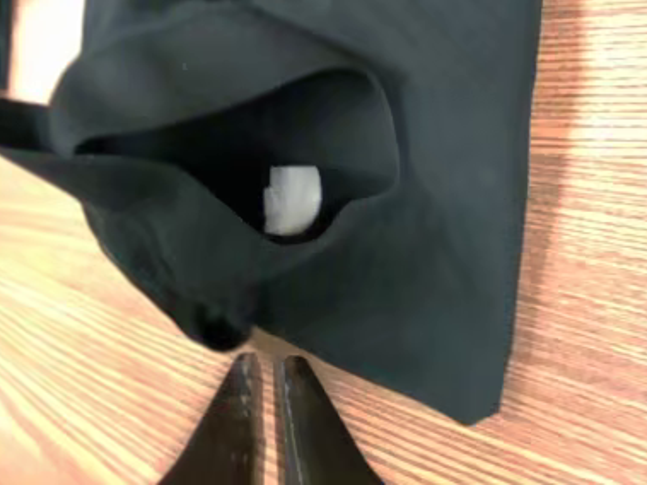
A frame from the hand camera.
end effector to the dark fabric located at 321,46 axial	16 centimetres
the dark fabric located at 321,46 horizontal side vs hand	Right
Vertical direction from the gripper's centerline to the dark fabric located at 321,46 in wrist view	Up
